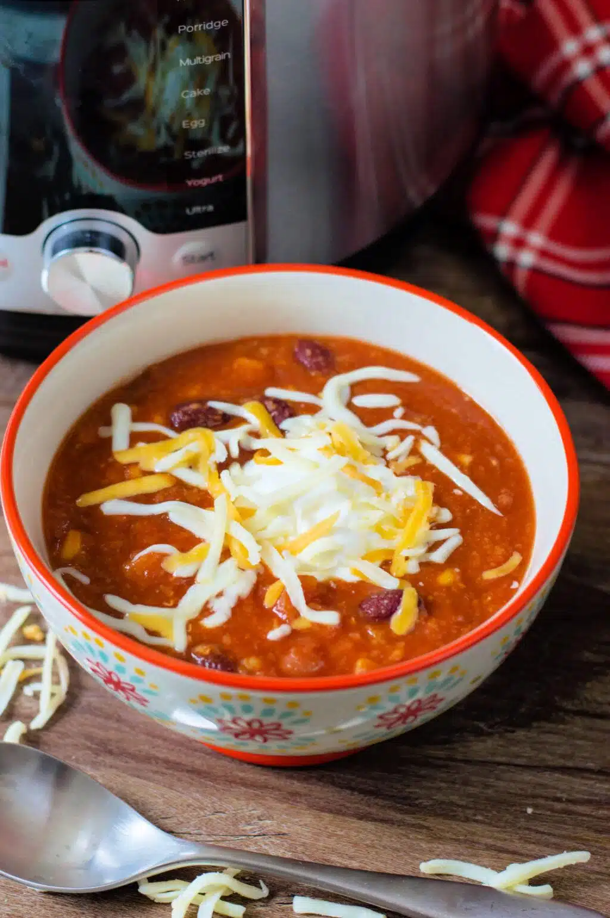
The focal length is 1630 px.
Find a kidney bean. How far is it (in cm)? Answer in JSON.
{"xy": [196, 416], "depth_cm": 47.5}
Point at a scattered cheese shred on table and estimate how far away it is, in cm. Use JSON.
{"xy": [511, 873], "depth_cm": 42.2}
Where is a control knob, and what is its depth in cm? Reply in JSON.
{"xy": [89, 265], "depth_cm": 48.1}
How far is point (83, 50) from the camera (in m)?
0.44
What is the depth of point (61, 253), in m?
0.48
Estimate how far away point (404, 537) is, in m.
0.43
